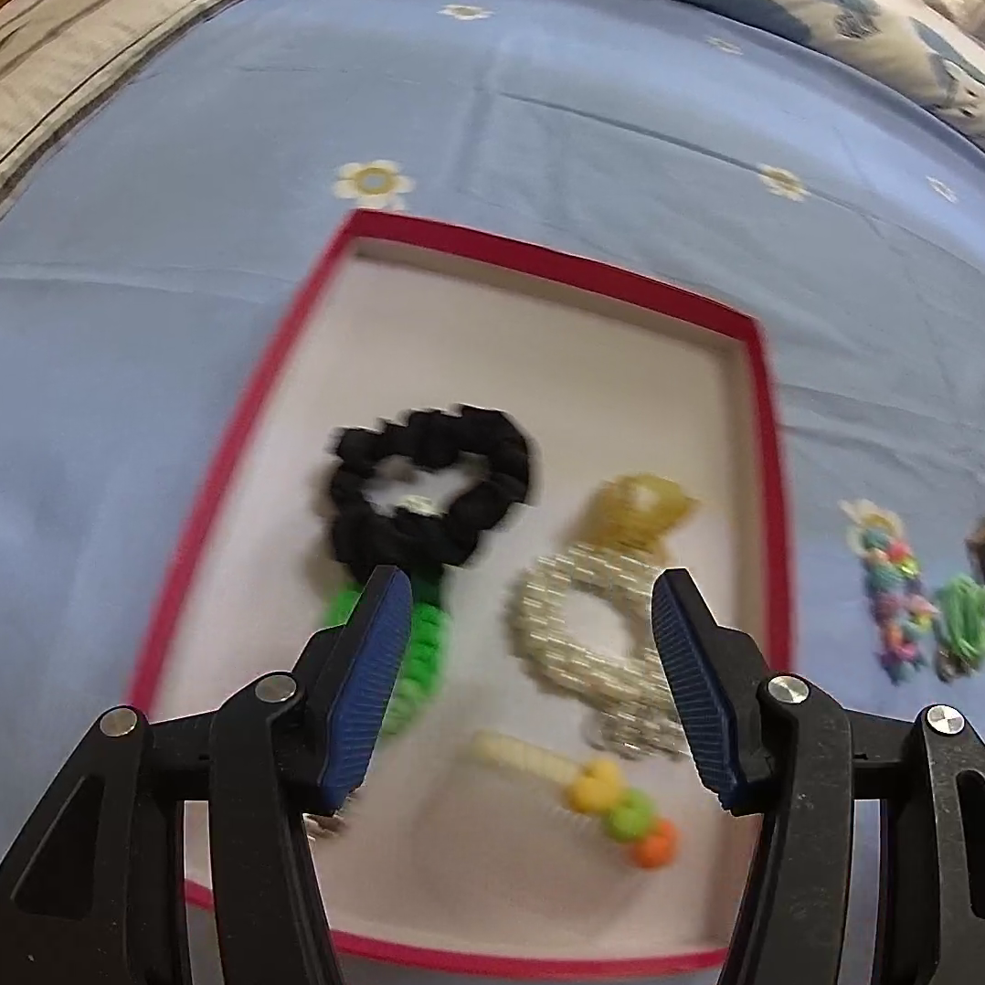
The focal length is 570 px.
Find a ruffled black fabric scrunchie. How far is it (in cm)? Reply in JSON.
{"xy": [418, 544], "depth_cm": 17.3}
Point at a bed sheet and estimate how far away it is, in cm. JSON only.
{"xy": [960, 362], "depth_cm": 34.4}
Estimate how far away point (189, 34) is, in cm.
36.7
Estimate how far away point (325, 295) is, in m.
0.245
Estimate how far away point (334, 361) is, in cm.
23.2
